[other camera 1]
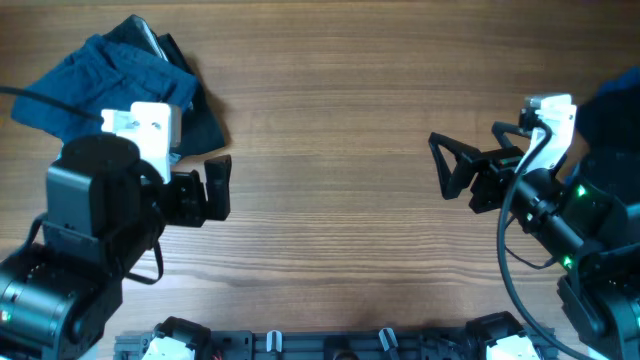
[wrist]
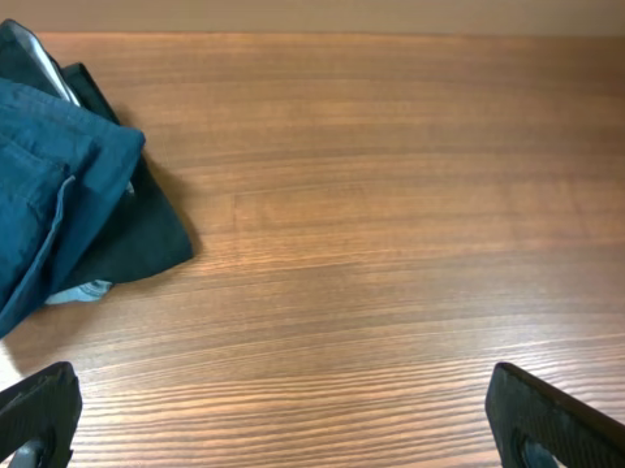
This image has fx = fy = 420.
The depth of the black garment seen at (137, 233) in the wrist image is 17.1 inches.
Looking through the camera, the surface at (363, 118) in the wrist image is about 23.9 inches away.
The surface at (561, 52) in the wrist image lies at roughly 29.1 inches from the camera.
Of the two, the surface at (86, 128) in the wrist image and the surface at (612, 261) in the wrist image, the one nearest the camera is the surface at (86, 128) in the wrist image.
